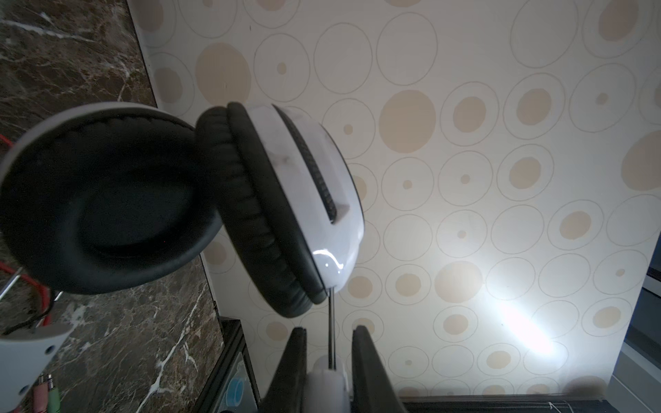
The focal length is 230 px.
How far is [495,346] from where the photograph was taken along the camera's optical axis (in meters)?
0.58

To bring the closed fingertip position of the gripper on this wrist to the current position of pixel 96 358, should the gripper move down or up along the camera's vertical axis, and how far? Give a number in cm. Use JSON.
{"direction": "down", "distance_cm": 11.2}

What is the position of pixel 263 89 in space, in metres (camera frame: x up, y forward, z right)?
(0.203, 0.432, -0.120)

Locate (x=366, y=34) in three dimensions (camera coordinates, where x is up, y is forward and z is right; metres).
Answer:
(0.276, 0.397, 0.066)

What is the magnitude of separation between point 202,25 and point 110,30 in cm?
14.2

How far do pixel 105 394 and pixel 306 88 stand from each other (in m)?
0.49

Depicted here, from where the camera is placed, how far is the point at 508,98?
16.31 inches

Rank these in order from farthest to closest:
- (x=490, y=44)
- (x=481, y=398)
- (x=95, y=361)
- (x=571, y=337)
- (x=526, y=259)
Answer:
(x=481, y=398) → (x=571, y=337) → (x=526, y=259) → (x=490, y=44) → (x=95, y=361)

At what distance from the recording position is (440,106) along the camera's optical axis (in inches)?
16.70

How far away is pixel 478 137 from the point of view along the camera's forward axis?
436 millimetres

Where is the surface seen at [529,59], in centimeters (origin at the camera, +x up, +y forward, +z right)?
(23.5, 39.5, 34.5)

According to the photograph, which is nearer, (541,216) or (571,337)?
(541,216)

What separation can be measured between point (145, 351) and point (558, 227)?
76.4cm

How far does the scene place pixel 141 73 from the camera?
1.166 feet

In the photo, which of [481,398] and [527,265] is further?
[481,398]

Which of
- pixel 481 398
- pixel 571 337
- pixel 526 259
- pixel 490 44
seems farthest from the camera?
pixel 481 398

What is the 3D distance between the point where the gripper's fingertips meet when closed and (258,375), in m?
0.71

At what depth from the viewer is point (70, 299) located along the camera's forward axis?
245 millimetres

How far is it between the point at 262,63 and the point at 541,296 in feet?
2.47

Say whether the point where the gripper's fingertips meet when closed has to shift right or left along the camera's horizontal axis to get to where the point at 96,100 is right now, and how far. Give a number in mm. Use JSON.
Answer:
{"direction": "left", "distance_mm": 287}

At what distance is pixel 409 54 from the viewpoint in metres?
0.40

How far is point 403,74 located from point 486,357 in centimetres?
66.4

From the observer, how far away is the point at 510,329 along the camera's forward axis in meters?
0.56

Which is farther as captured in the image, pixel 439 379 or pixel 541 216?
pixel 439 379

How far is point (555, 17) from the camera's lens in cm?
37.6

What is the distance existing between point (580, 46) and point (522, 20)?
0.354ft

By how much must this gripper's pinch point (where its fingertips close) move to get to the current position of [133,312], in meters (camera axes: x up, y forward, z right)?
(-0.084, 0.219, -0.262)
